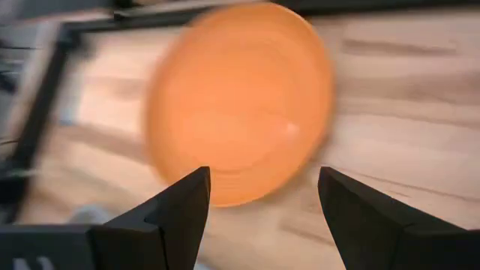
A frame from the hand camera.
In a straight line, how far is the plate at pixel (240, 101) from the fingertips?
approx. 205 millimeters
